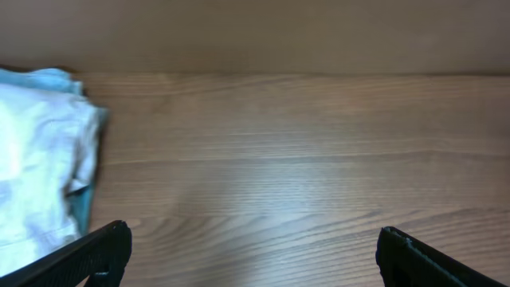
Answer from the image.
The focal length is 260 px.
Exercise: find the lateral displacement from the fingertips to the garment at [50, 120]. Measure in cm. Tell me briefly. 26.2 centimetres to the left or so.
